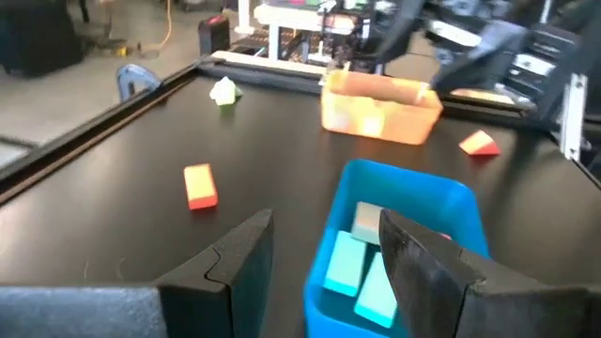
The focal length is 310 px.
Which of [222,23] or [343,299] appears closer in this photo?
[343,299]

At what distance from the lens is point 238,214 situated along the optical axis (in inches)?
13.20

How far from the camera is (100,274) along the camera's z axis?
10.30 inches

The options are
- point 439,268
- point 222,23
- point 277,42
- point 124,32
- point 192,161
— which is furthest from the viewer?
point 124,32

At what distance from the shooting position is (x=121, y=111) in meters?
0.48

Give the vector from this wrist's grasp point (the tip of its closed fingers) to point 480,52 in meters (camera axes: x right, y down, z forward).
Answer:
(0.134, -0.116, 0.135)

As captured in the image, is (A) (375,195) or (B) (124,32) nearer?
(A) (375,195)

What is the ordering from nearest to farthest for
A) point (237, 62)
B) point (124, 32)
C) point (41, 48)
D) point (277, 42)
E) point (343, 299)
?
point (343, 299) → point (237, 62) → point (277, 42) → point (41, 48) → point (124, 32)

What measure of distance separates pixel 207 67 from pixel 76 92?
252.6 cm

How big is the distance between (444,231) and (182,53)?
384.7 cm

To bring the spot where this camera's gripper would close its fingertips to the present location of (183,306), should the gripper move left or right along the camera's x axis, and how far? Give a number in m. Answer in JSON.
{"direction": "left", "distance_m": 0.025}

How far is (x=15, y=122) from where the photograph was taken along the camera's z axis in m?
2.07

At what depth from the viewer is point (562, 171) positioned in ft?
1.54

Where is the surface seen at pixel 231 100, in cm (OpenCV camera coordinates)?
(-13.3, -13.2, 56.8)

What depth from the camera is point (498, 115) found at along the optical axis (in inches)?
23.28

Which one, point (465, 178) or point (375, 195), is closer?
point (375, 195)

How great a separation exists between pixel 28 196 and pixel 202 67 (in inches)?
17.39

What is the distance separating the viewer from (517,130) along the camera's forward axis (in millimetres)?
575

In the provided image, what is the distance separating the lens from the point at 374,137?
19.86 inches

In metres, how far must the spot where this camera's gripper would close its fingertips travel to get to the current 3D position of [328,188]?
0.28

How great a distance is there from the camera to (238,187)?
373 millimetres

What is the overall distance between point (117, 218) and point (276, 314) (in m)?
0.20

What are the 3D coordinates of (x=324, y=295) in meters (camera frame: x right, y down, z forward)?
(0.019, 0.106, 0.261)

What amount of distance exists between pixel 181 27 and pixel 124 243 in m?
4.84

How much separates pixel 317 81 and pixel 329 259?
469 millimetres

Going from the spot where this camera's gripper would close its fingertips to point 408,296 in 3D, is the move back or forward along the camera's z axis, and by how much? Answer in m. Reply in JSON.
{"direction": "back", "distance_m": 0.025}

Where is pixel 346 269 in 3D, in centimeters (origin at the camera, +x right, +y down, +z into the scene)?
(3.8, 8.6, 26.7)
